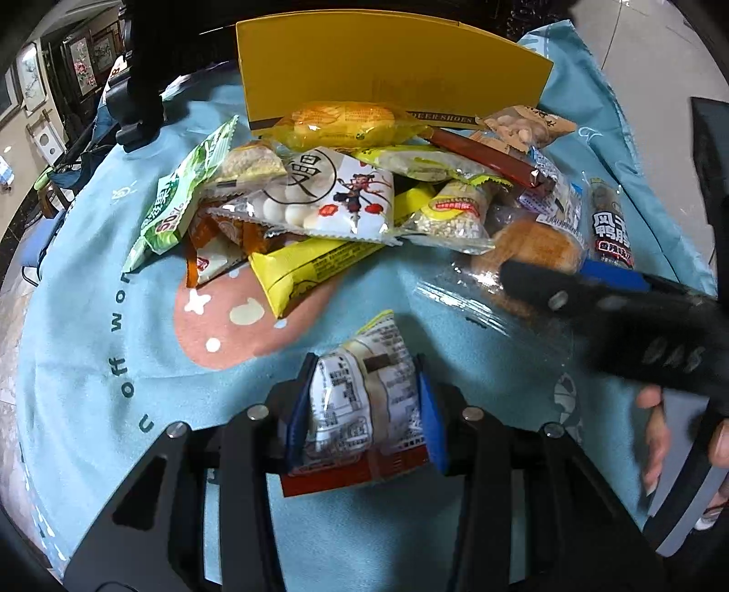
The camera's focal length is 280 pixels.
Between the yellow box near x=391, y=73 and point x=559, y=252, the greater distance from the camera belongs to the yellow box near x=391, y=73.
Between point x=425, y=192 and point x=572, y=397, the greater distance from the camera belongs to point x=425, y=192.
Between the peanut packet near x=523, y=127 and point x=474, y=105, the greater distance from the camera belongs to point x=474, y=105.
